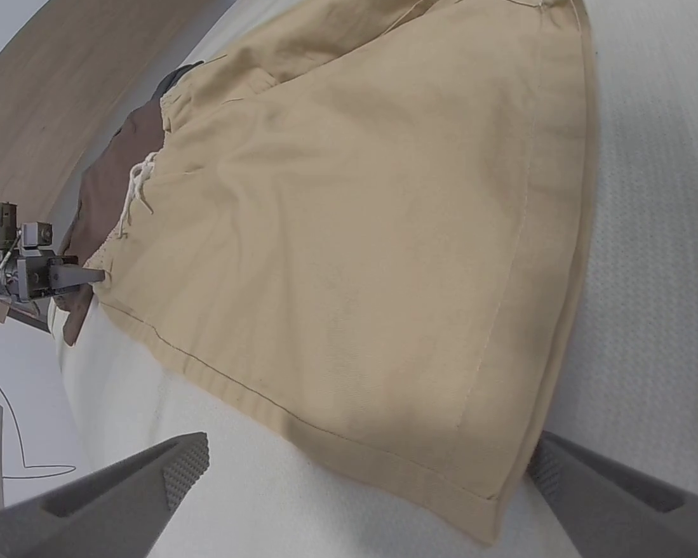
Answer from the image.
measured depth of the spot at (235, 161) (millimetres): 211
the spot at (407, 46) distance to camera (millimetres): 165
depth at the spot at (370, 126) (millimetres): 167
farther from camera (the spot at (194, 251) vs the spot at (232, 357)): spot at (194, 251)
